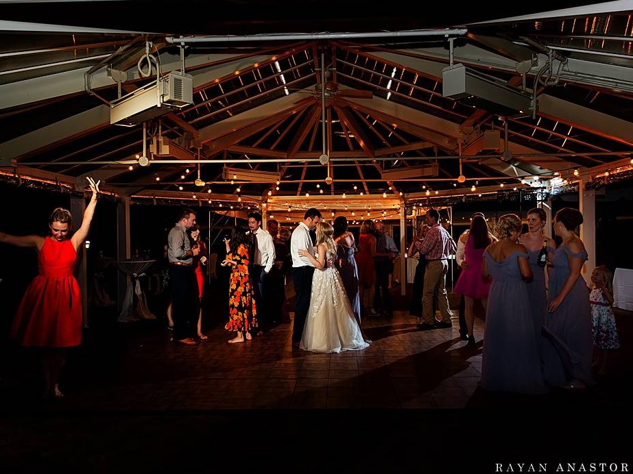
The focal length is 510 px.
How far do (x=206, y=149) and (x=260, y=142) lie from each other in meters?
1.55

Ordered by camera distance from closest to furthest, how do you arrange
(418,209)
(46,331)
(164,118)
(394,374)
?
(46,331) → (394,374) → (164,118) → (418,209)

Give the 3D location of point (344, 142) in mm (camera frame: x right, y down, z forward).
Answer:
(676, -2280, 12153)

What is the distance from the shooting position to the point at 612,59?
451cm

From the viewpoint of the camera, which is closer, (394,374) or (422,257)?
(394,374)

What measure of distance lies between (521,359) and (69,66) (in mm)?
5077

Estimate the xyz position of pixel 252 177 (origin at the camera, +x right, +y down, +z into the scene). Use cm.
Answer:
(-147, -135, 1150)

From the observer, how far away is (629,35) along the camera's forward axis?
4054 millimetres

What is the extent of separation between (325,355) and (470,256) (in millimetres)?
2335

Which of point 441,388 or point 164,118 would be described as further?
point 164,118

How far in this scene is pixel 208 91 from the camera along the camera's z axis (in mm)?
7416

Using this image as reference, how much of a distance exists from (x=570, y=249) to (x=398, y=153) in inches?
283

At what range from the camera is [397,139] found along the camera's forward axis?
11589 millimetres

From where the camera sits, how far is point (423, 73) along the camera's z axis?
6370 millimetres

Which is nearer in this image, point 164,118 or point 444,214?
point 164,118

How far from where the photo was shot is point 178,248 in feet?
21.6

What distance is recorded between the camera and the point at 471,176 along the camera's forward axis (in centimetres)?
1294

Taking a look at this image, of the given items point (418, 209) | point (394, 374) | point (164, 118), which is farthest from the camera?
point (418, 209)

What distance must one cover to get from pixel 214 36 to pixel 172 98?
32.3 inches

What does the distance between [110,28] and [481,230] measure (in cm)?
489

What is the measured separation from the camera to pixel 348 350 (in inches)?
246

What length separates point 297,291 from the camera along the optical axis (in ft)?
21.5

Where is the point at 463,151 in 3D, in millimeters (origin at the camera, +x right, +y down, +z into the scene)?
(2593, -1513, 8909)
